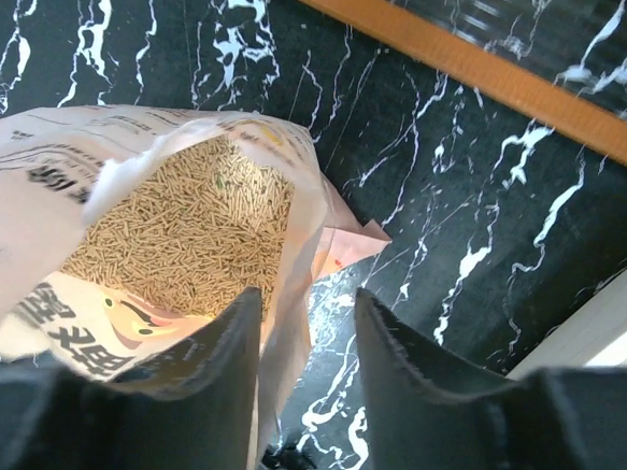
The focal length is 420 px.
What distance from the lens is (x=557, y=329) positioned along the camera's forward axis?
306mm

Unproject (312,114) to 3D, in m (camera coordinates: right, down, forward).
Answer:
(-0.001, -0.086, 0.304)

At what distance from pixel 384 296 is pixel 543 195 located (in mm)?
135

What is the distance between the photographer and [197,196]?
0.809 feet

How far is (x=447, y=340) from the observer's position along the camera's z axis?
12.87 inches

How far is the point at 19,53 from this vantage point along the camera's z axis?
319 millimetres

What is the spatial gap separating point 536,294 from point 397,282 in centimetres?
10.3

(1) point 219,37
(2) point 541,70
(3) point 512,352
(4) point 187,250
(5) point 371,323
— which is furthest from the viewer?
(3) point 512,352

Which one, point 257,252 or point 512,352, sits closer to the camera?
point 257,252

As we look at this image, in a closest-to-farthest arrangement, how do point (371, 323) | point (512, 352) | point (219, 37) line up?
point (371, 323) < point (219, 37) < point (512, 352)

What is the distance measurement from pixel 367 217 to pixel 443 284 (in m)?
0.077

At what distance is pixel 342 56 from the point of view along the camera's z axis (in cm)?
29.4

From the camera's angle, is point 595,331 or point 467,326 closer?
point 595,331

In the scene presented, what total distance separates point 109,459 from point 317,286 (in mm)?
288

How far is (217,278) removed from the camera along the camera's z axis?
0.258m

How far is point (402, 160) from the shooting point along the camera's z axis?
0.994 ft

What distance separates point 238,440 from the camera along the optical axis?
9.5 centimetres

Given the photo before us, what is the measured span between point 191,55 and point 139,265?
0.159 metres

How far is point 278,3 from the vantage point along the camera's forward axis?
0.291m

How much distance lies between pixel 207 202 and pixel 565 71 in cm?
24.8

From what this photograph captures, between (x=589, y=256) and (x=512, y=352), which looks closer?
(x=589, y=256)

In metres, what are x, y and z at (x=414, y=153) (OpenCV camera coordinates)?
(0.072, -0.058, 0.301)

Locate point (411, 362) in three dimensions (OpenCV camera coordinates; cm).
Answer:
(1.9, 2.5, 8.2)
